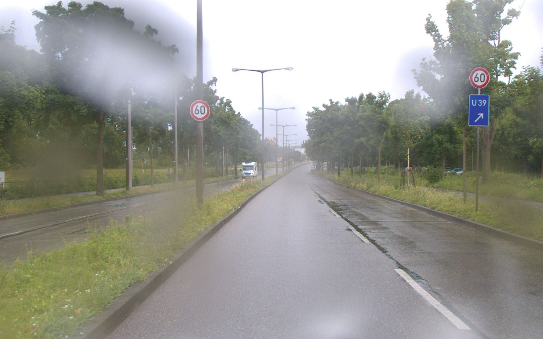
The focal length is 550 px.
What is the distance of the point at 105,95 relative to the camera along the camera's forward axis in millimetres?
31289

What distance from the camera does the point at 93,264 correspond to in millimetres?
7218

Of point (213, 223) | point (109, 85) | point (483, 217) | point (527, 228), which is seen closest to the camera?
point (527, 228)

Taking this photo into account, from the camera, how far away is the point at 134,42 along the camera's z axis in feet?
96.8

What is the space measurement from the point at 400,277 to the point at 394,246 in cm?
313

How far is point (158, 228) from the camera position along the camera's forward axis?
36.3ft

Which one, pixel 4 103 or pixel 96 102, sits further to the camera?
pixel 96 102

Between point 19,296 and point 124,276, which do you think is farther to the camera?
point 124,276

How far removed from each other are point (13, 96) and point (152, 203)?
7.77m

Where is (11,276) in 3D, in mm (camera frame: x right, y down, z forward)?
(-2953, 1157, 6311)

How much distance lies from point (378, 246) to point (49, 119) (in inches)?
949

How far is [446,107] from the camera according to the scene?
19.7 m

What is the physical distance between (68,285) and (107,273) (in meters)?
0.63

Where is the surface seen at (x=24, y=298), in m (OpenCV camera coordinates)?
(-2.40, 1.20, 5.40)

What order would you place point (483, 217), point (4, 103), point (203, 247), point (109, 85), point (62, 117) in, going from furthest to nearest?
point (62, 117)
point (109, 85)
point (4, 103)
point (483, 217)
point (203, 247)

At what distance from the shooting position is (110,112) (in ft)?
120

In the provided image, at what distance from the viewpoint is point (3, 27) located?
20551mm

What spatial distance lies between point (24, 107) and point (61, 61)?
8953mm

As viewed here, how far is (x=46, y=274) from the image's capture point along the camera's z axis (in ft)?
22.4

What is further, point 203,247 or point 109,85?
point 109,85

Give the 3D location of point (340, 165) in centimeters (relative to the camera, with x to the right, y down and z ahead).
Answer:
(884, -50, 6952)

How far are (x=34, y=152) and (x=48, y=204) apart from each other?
36537mm

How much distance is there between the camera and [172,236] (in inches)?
385
